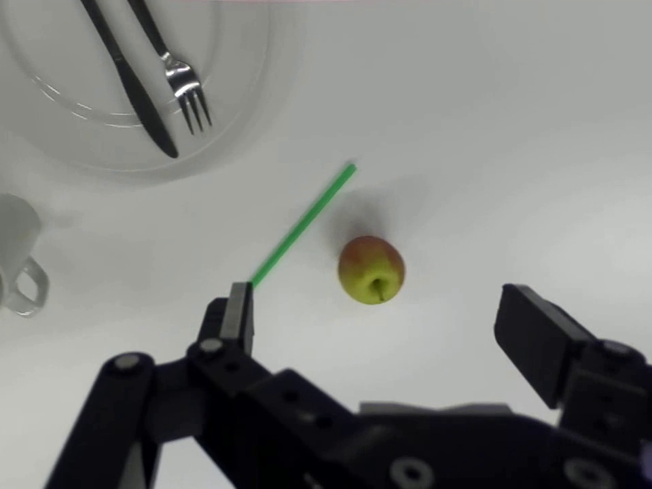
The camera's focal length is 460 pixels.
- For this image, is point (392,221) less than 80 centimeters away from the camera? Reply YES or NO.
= YES
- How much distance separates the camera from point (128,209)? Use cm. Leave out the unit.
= 44.6
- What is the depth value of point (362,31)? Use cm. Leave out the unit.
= 40.5
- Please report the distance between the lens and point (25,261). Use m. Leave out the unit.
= 0.402
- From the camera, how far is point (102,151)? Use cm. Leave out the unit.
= 39.5
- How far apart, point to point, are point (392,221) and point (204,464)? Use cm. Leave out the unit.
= 42.5
